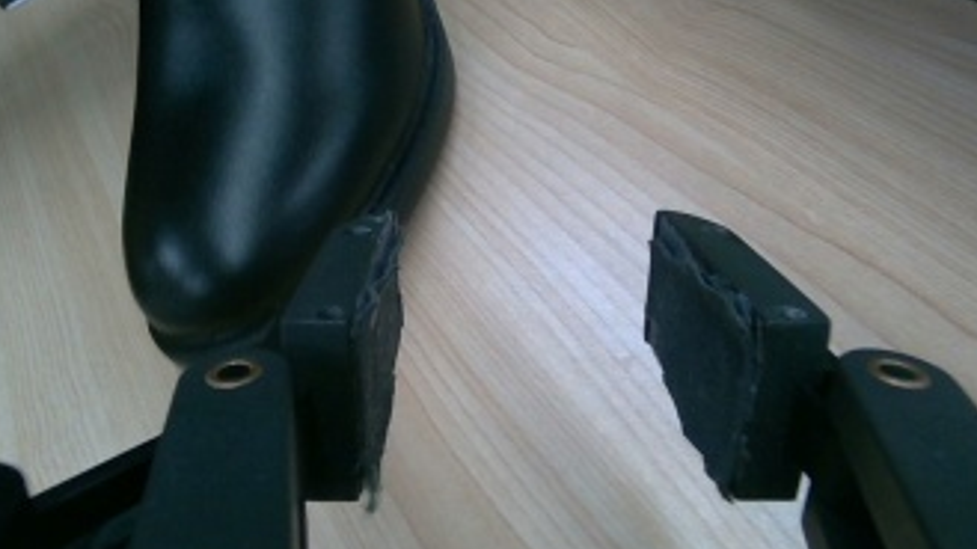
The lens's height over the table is 6.7 inches.
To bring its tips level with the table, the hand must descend 2.8 inches.
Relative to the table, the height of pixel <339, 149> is 1.4 inches.
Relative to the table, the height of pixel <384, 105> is 1.3 inches.
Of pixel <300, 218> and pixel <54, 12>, pixel <54, 12> is lower.
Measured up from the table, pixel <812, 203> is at 0.0 inches.
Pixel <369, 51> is 1.6 inches above the table.
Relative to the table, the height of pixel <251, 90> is 2.0 inches.
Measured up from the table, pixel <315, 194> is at 1.3 inches.
